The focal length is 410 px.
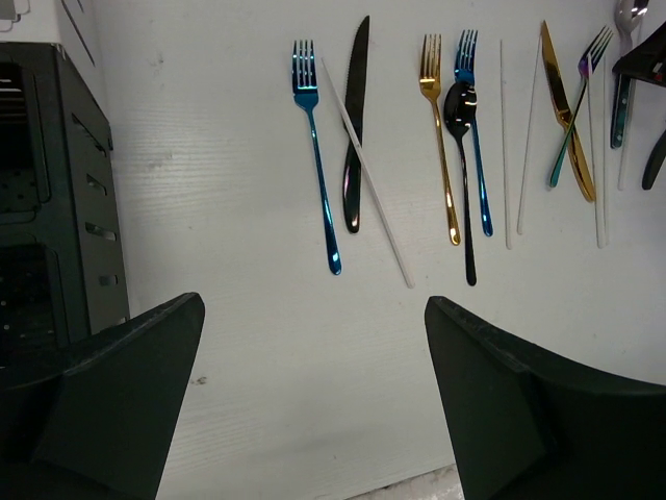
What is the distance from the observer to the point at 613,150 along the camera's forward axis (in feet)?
1.606

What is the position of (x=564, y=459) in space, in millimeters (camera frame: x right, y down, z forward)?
(38, 33, 64)

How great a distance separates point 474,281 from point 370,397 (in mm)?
159

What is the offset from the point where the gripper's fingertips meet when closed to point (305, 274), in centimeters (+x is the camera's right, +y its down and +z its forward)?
(-1.6, 0.0, 22.3)

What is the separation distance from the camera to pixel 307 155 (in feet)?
1.237

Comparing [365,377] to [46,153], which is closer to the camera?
[46,153]

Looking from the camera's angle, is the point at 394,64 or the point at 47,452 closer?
the point at 47,452

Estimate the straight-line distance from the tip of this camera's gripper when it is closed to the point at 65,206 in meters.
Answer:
0.145

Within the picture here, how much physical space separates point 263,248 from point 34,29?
212 mm

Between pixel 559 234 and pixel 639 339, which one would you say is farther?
pixel 639 339

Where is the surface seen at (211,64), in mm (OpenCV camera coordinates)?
(-103, -168, 354)

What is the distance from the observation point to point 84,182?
22.8 cm

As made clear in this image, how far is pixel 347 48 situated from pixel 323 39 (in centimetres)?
2.5

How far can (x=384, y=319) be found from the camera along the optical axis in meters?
0.394

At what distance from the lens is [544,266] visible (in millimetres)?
453

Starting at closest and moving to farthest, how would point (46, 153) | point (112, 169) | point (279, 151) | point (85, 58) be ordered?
point (46, 153) < point (85, 58) < point (112, 169) < point (279, 151)

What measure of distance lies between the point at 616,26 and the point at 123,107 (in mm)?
571

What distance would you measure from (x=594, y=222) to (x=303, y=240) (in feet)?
1.164

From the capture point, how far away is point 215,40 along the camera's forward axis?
0.356 m

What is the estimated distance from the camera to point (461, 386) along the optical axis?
11.1 cm

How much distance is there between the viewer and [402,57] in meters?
0.409

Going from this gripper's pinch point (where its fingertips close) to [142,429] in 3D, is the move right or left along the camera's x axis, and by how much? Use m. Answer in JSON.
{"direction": "left", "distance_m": 0.043}

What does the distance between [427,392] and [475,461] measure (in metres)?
0.320

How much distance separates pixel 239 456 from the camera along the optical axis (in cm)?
35.0

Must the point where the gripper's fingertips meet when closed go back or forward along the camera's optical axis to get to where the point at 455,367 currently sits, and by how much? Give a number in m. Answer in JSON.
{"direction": "back", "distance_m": 0.032}

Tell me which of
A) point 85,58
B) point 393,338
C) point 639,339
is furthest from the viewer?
point 639,339

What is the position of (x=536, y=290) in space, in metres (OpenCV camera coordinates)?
(0.230, 0.037, 0.448)
